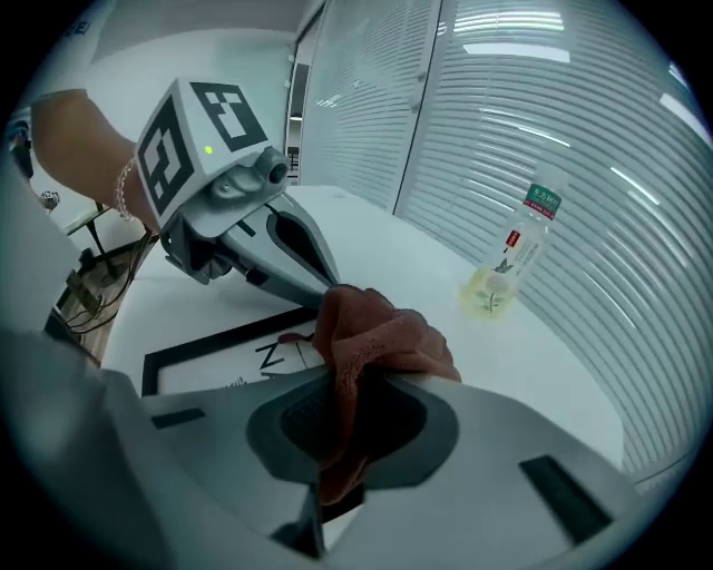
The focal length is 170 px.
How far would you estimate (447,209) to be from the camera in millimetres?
373

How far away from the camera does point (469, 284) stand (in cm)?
22.4

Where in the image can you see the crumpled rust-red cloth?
[379,333]

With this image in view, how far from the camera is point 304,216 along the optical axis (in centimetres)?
15.6

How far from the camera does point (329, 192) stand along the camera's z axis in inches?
24.26

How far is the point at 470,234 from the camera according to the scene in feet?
1.11

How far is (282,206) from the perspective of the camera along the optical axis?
0.14 m

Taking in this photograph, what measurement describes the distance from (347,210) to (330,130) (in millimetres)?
620

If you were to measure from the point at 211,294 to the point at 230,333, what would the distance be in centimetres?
7.6

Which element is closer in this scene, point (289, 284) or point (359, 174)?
point (289, 284)

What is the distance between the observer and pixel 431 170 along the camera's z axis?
37.2cm

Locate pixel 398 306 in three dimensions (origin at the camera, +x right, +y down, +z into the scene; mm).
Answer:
(49, 29, 199)

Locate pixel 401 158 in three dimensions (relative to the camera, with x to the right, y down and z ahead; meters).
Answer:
(0.125, -0.353, 0.408)

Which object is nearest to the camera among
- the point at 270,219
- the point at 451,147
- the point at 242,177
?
the point at 242,177

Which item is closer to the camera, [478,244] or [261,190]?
[261,190]

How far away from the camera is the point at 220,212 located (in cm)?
8.5

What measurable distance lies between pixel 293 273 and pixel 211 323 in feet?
0.37

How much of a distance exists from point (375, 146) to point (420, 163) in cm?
20.4
